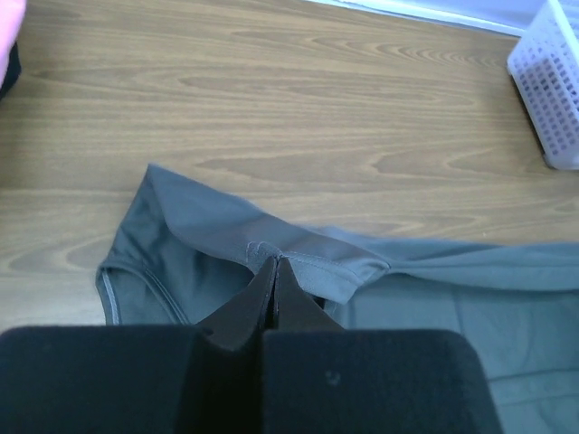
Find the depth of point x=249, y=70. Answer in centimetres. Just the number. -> 38.0
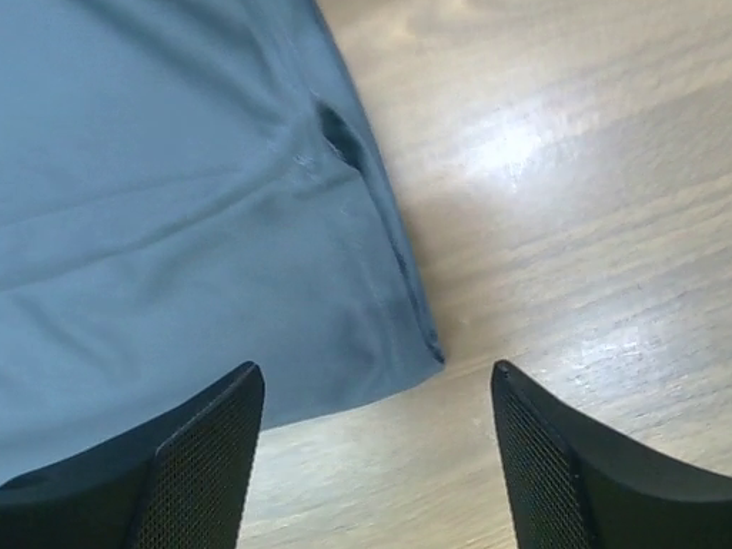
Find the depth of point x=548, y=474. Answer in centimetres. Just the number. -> 9.3
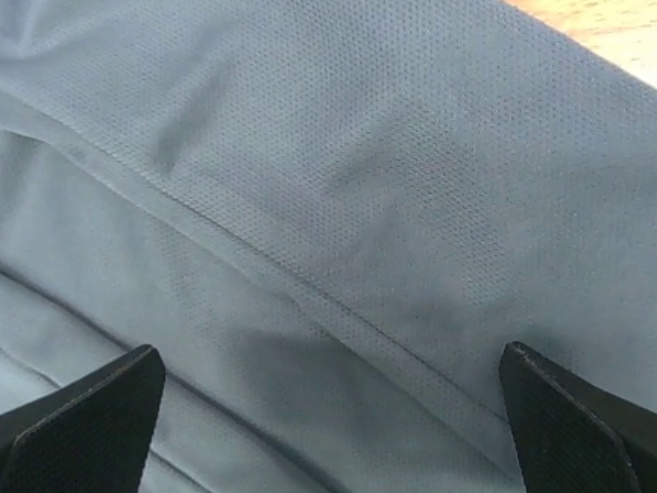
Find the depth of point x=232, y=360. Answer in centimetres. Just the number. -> 17.8
